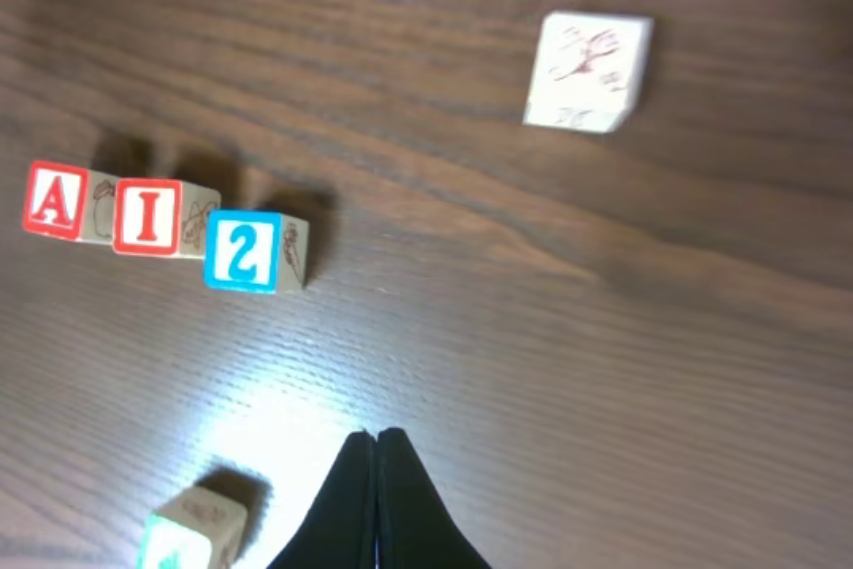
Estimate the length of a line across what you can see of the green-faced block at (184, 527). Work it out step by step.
Actual size ~ 3.9 cm
Opposite edges: (146, 527), (244, 527)
Size in the image = 244 - 146 = 98 px
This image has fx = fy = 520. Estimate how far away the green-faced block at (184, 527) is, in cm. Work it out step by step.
Depth = focal length * actual size / size in the image = 520 * 3.9 / 98 = 20.7 cm
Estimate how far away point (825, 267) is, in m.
0.17
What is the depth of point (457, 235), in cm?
20.2
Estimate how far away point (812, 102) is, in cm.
17.4
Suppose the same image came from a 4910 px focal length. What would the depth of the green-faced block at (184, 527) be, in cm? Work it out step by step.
Depth = focal length * actual size / size in the image = 4910 * 3.9 / 98 = 195.4 cm
